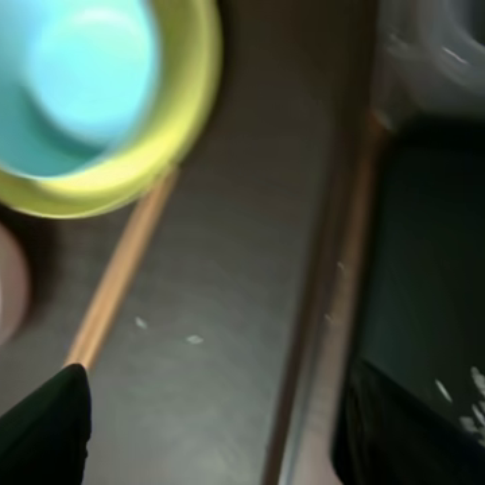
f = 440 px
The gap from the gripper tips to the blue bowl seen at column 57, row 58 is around 25.3 centimeters.
